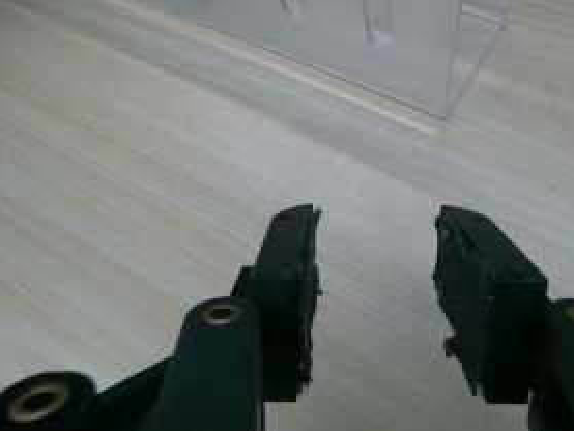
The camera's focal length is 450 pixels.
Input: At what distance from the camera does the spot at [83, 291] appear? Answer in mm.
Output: 173mm
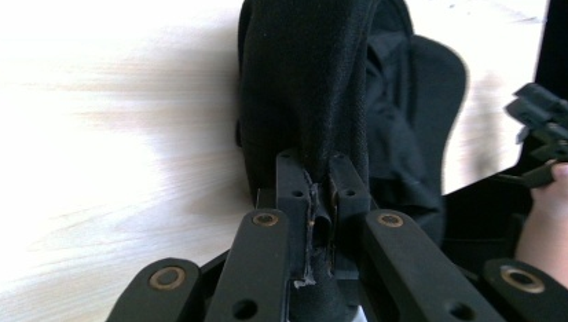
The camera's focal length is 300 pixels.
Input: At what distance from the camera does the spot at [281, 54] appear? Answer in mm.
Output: 103mm
